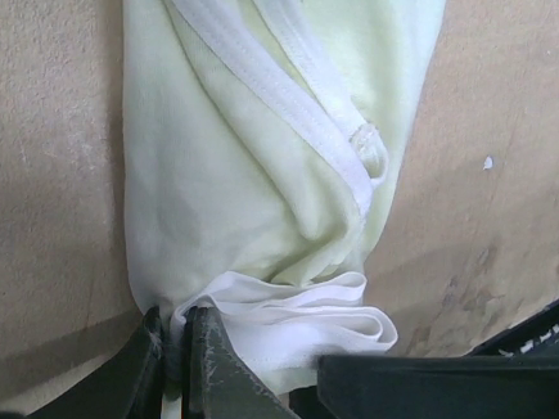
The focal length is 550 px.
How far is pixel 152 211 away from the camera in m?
0.133

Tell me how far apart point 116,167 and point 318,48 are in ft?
0.194

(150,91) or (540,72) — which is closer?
(150,91)

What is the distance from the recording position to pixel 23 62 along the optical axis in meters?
0.107

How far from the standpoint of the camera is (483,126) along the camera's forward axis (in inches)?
8.25

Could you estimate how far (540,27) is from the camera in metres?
0.209

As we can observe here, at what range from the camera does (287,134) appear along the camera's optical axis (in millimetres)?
142

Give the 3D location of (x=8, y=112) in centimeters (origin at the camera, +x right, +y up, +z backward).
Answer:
(-5.6, 2.0, -10.8)

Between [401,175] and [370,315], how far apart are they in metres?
0.050

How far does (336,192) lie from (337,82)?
0.029m

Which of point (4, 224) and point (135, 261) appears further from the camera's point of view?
point (135, 261)

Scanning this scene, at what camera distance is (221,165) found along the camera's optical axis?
0.451 ft

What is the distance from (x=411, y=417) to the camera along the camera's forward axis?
0.501 ft

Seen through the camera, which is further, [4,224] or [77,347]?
[77,347]

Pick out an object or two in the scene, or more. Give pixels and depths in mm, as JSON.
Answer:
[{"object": "cream underwear", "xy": [243, 144], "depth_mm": 140}]

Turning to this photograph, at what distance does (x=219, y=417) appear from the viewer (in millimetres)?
79

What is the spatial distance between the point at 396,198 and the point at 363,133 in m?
0.042

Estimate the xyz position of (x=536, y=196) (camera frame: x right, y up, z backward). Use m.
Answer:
(0.110, 0.006, -0.252)
